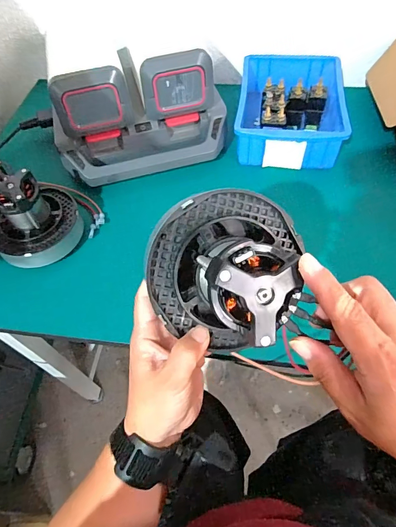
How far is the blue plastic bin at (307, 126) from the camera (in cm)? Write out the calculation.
Edges: (233, 126), (351, 126)
Actual size ~ 21.1 cm
Apparent size = 351 - 233 = 118 px
Focal length ~ 350 px
Depth = focal length * actual size / apparent size = 350 * 21.1 / 118 = 62.6 cm
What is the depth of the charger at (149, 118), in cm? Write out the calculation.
Edges: (51, 117), (226, 117)
Actual size ~ 27.8 cm
Apparent size = 226 - 51 = 175 px
Depth = focal length * actual size / apparent size = 350 * 27.8 / 175 = 55.6 cm
